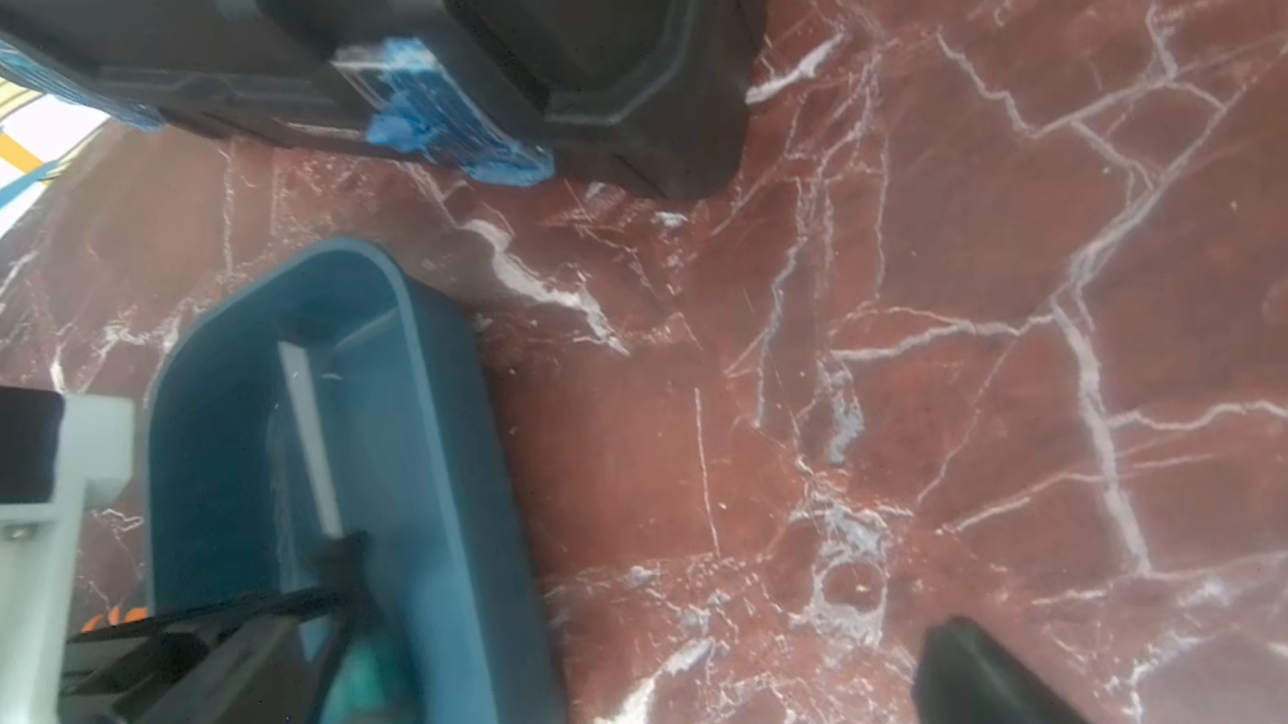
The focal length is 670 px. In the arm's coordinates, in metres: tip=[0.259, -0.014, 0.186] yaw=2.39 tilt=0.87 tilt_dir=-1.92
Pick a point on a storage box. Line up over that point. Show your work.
Storage box: pixel (453, 467)
Spot straight below the gripper: (815, 562)
Gap right in the picture ≈ -0.119 m
Gap up in the picture ≈ 0.030 m
Picture right, in the arm's axes = (cos(yaw), sin(yaw)) = (cos(2.39), sin(2.39)) = (-0.731, 0.683)
Picture up, in the arm's axes = (-sin(yaw), cos(yaw)) = (-0.683, -0.731)
Move = gap right × picture right + gap up × picture up = -0.119 × (-0.731, 0.683) + 0.030 × (-0.683, -0.731) = (0.066, -0.103) m
New position = tip + move = (0.259, -0.014) + (0.066, -0.103) = (0.325, -0.117) m
Distance to move = √(0.066² + (-0.103)²) = 0.122 m
Lined up to begin with (within 0.02 m)? 0.122 ≥ 0.02, so no
